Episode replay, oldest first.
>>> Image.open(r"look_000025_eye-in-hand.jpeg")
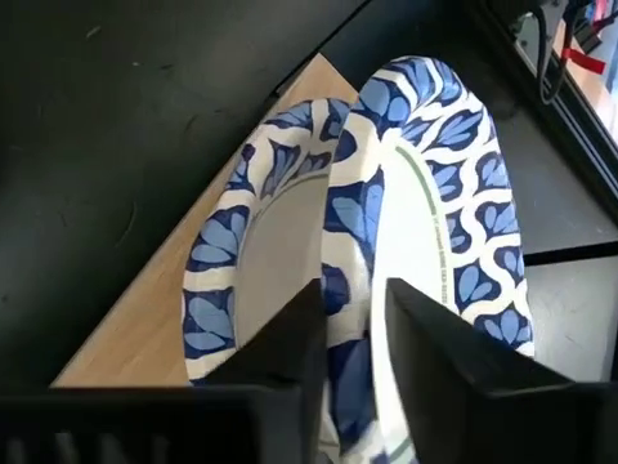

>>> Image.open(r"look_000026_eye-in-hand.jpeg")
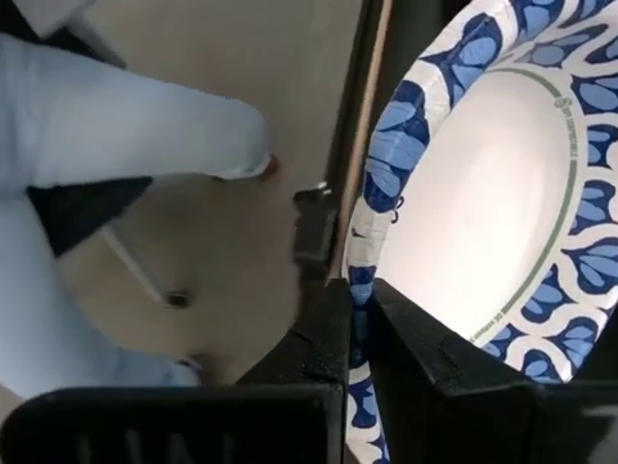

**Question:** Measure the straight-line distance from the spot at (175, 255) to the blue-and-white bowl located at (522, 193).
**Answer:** About 114.1 centimetres

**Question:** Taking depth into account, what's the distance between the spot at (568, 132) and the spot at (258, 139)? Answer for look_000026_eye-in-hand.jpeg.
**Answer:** About 63.9 centimetres

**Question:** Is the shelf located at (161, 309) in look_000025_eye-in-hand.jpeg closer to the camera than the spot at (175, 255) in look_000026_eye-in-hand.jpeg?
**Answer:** Yes

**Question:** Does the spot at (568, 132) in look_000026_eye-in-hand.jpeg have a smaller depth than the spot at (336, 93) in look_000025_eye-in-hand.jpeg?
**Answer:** Yes

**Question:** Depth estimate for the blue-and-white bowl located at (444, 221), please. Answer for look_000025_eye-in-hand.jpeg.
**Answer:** About 17.1 centimetres

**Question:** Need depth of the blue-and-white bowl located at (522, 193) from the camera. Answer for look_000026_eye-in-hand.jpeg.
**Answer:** About 16.0 centimetres

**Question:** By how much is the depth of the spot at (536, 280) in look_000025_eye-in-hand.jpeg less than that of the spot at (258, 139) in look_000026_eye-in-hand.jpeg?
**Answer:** 36.3 centimetres

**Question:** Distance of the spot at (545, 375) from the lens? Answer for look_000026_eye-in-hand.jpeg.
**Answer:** About 16.0 centimetres

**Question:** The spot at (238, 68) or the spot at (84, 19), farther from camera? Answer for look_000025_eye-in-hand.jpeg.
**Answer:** The spot at (238, 68)

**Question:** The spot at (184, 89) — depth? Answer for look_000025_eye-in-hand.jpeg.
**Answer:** About 23.5 centimetres

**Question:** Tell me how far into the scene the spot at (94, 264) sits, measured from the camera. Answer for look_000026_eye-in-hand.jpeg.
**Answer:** About 123.2 centimetres

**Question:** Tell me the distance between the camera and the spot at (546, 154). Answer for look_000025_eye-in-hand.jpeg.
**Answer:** About 44.8 centimetres

